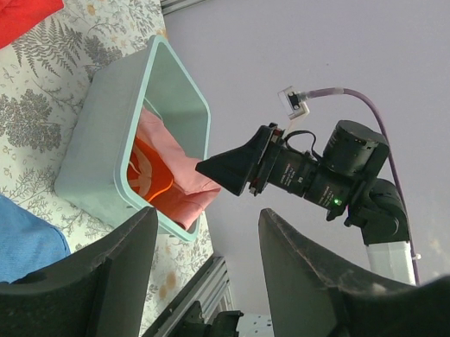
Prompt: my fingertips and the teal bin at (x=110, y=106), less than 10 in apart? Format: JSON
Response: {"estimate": false}

